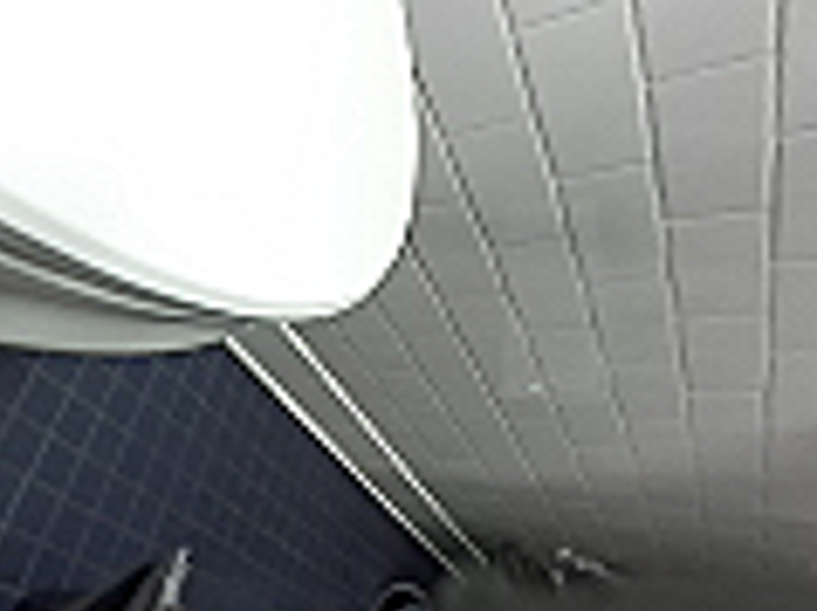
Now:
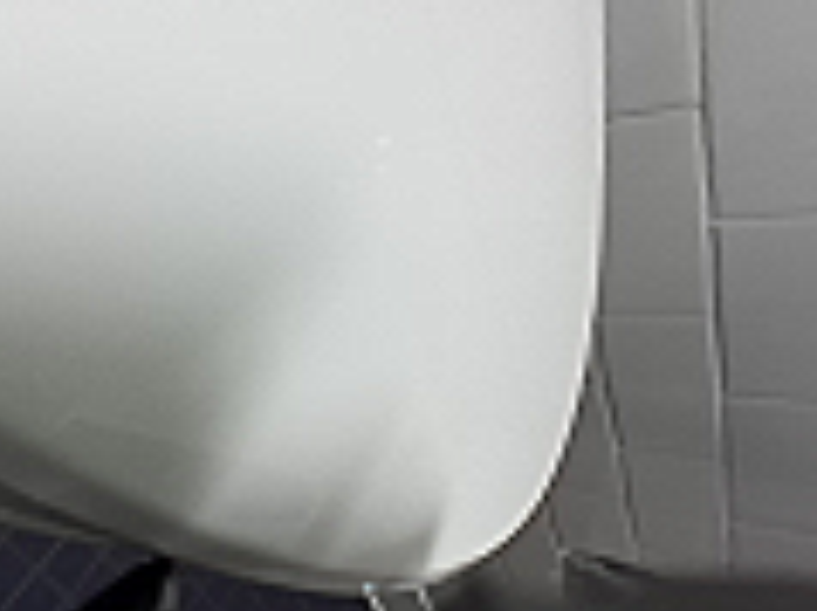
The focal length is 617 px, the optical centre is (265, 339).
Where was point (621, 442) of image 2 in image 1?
[490, 243]
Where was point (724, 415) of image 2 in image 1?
[559, 197]
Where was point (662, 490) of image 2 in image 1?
[530, 275]
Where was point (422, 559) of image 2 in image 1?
[298, 292]
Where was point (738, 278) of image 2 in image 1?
[542, 76]
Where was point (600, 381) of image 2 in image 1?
[462, 194]
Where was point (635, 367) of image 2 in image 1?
[485, 174]
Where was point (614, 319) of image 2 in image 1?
[459, 136]
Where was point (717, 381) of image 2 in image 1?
[547, 169]
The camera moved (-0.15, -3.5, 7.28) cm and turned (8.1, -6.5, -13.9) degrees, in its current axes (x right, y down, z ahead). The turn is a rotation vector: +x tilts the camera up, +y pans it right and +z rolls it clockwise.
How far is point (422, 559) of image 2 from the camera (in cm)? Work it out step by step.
Same point in image 1: (298, 292)
Lens distortion: small
With the camera's turn undone = (298, 292) rotated by (-8.1, 6.5, 13.9) degrees = (368, 397)
Disparity in y = 397 − 559 = -162 px
Pixels from centre = 397 − 339 = 58 px
Depth = (focal length × move down − pixels from centre × move ahead) ÷ disparity = (617 × (-3.5) − 58 × 7.28) ÷ (-162) = (-2159.5 − 422.24) ÷ (-162) = -2581.74 ÷ (-162) = 15.9 cm
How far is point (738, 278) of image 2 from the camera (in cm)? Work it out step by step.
Same point in image 1: (542, 76)
Lens distortion: small
With the camera's turn undone = (542, 76) rotated by (-8.1, 6.5, 13.9) degrees = (664, 243)
Disparity in x = 664 − 738 = -74 px
Pixels from centre = 664 − 265 = 399 px
Depth = (focal length × move right − pixels from centre × move ahead) ÷ disparity = (617 × (-0.15) − 399 × 7.28) ÷ (-74) = (-92.55 − 2904.72) ÷ (-74) = -2997.27 ÷ (-74) = 40.5 cm
